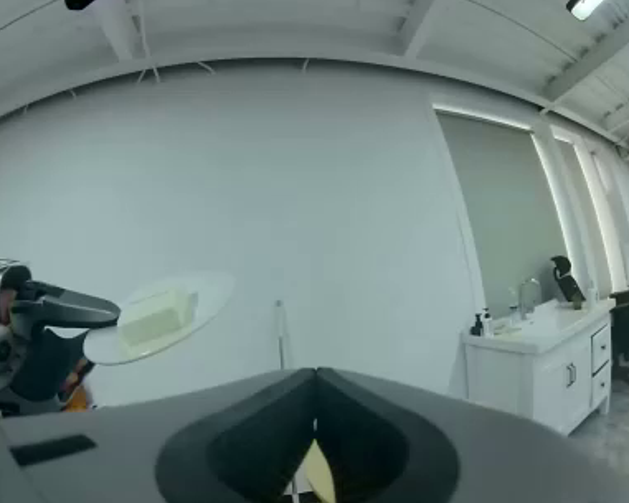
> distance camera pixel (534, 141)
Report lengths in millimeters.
2035 millimeters
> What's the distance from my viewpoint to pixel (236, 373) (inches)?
43.8 inches
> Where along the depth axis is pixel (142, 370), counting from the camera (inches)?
41.4 inches
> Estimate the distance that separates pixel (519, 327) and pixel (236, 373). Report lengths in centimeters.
161.8 centimeters
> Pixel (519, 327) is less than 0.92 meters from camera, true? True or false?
False
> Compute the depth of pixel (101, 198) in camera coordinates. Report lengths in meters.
1.198 meters
